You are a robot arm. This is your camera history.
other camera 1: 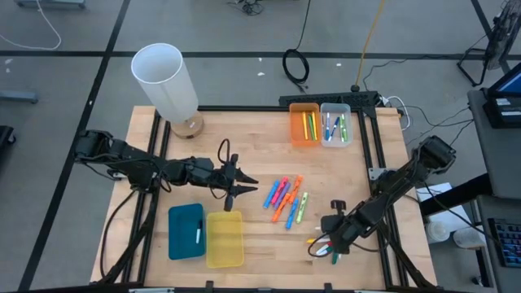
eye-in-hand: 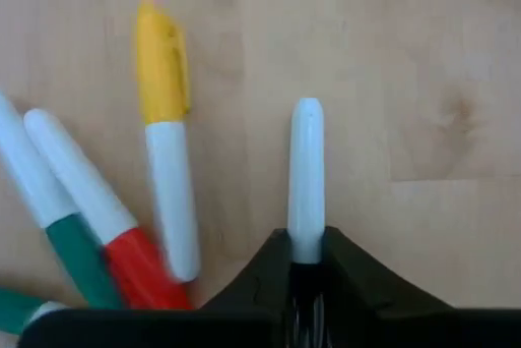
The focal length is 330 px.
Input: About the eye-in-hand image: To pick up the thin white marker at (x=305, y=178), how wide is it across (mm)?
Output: It measures about 11 mm.
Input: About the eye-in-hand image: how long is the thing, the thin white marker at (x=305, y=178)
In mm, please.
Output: Roughly 50 mm.
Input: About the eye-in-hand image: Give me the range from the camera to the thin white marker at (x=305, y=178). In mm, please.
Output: 98 mm, roughly.
